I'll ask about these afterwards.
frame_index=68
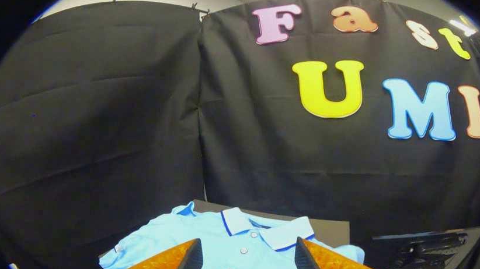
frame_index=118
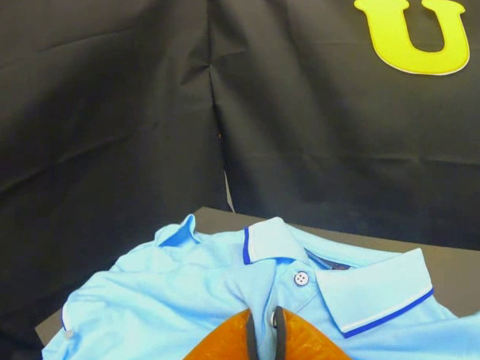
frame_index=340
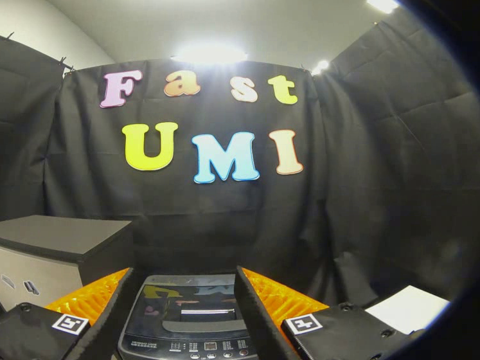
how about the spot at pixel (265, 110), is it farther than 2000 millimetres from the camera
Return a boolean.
False
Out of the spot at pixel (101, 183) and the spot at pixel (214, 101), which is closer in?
When the spot at pixel (101, 183) and the spot at pixel (214, 101) are compared by distance to the camera, the closer is the spot at pixel (101, 183).
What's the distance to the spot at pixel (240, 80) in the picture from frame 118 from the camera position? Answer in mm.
The camera depth at the spot at pixel (240, 80) in the picture from frame 118 is 730 millimetres.
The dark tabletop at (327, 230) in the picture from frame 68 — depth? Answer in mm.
From the lens, the dark tabletop at (327, 230) in the picture from frame 68 is about 274 millimetres away.
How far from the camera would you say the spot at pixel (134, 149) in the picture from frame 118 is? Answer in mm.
Relative to the camera, the spot at pixel (134, 149) in the picture from frame 118 sits at a depth of 667 millimetres.
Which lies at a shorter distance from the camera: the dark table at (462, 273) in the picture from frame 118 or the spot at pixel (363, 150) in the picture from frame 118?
Weighing the dark table at (462, 273) in the picture from frame 118 against the spot at pixel (363, 150) in the picture from frame 118 for camera distance, the nearer is the dark table at (462, 273) in the picture from frame 118.
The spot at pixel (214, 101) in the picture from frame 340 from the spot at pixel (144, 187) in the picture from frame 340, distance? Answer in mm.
The direct distance between the spot at pixel (214, 101) in the picture from frame 340 and the spot at pixel (144, 187) in the picture from frame 340 works out to 708 millimetres.
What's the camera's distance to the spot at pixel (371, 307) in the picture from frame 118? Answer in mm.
From where the picture was taken, the spot at pixel (371, 307) in the picture from frame 118 is about 131 millimetres away.
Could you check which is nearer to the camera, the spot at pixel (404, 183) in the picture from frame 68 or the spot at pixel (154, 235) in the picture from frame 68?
The nearer to the camera, of the spot at pixel (404, 183) in the picture from frame 68 and the spot at pixel (154, 235) in the picture from frame 68, is the spot at pixel (154, 235) in the picture from frame 68.
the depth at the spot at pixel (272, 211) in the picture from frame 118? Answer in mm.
Relative to the camera, the spot at pixel (272, 211) in the picture from frame 118 sits at a depth of 879 millimetres.
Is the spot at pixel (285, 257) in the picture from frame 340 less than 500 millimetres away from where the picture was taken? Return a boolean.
False
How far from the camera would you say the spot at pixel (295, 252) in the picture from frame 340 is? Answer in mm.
The camera depth at the spot at pixel (295, 252) in the picture from frame 340 is 1154 millimetres.
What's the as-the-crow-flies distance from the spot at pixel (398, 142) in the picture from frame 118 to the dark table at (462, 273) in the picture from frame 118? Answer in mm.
The distance from the spot at pixel (398, 142) in the picture from frame 118 to the dark table at (462, 273) in the picture from frame 118 is 561 millimetres.
